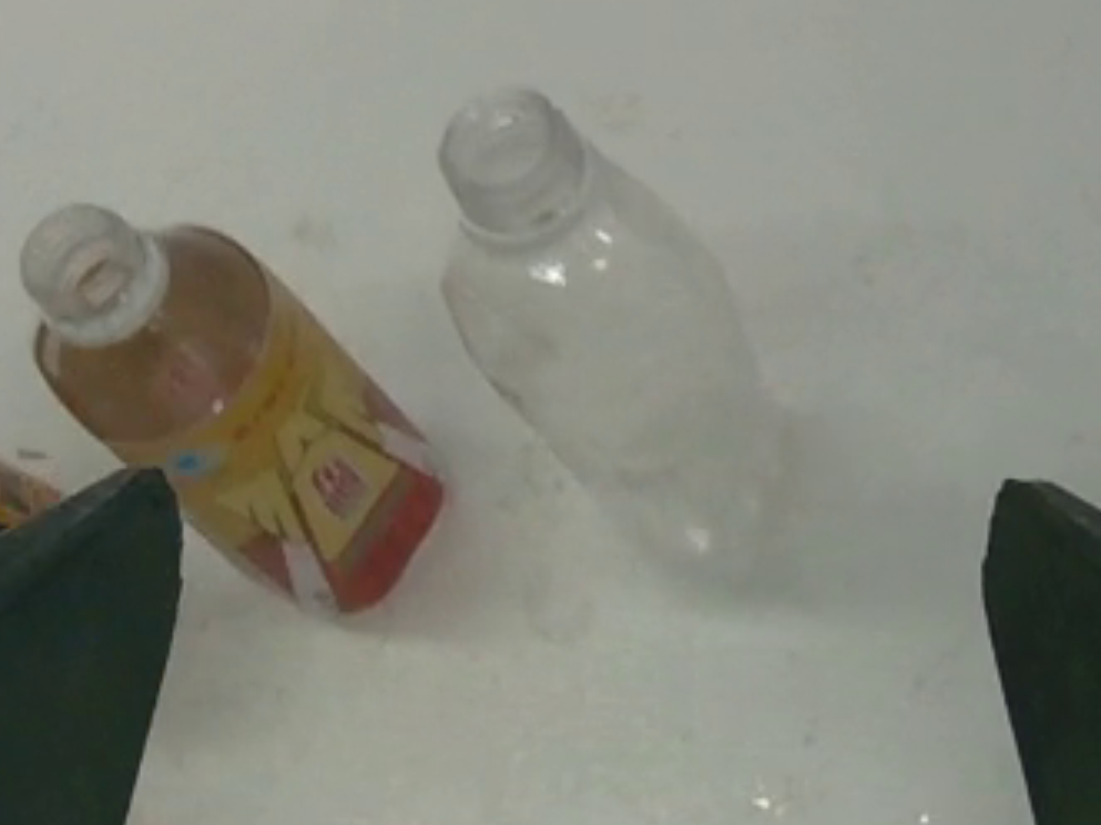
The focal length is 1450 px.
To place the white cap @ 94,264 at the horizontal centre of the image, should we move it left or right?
right
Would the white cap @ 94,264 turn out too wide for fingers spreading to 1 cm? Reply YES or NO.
YES.
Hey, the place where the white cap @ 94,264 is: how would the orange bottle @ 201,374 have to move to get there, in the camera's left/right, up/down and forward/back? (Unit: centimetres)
left 1.9, then up 2.6, then back 1.9
